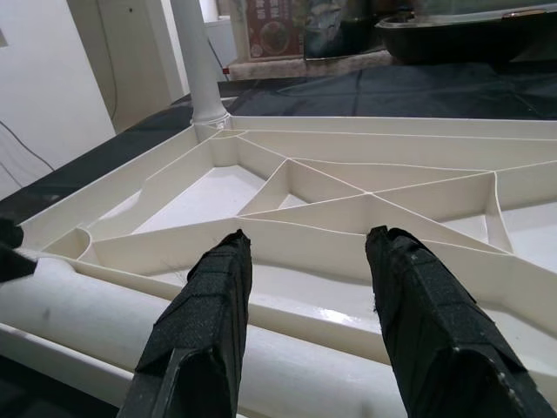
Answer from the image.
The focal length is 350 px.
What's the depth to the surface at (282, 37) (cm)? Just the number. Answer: 106
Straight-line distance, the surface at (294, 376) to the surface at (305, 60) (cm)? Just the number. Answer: 105
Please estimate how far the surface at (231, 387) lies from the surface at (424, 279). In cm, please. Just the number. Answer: 4
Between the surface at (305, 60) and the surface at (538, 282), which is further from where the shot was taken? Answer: surface at (305, 60)
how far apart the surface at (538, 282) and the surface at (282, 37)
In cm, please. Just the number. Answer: 105
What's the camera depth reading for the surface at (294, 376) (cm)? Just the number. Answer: 12
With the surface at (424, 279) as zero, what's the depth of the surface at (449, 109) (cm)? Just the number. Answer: 42
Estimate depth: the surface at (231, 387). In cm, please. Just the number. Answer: 7
